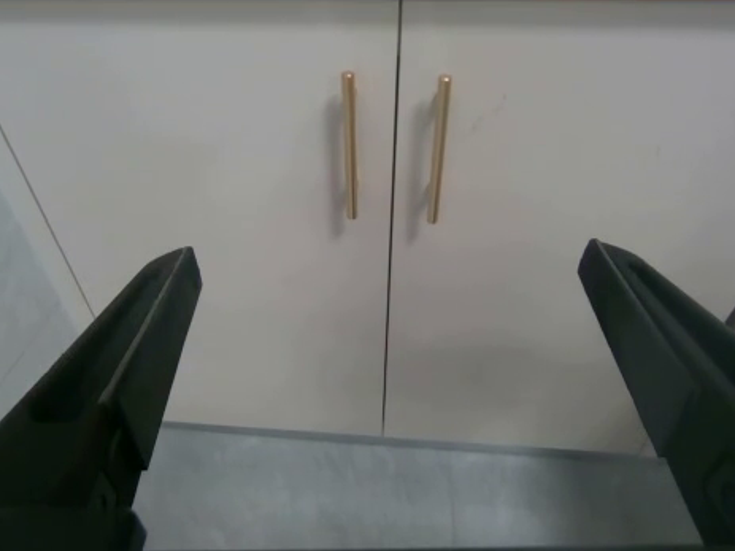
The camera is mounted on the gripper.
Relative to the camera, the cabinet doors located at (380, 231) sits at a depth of 518mm.
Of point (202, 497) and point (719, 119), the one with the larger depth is point (202, 497).
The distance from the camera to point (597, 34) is 379mm.
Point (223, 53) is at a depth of 405mm.
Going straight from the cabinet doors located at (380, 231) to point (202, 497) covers 564mm.
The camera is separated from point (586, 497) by 813mm.
